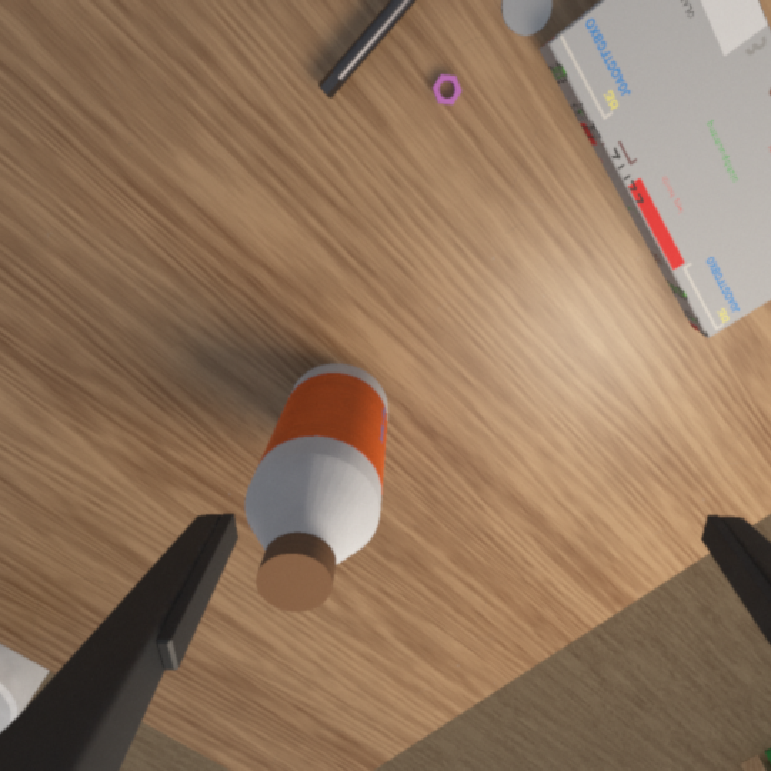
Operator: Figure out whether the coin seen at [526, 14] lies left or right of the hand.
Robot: Right, as far as I can tell.
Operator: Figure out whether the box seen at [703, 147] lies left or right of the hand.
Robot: Right, as far as I can tell.
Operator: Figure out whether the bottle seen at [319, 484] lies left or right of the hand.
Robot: Left, as far as I can tell.
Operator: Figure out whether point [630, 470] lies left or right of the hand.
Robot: Right, as far as I can tell.
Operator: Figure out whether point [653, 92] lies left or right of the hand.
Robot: Right, as far as I can tell.
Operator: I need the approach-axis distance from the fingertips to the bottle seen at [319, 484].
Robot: It's 4.3 inches.
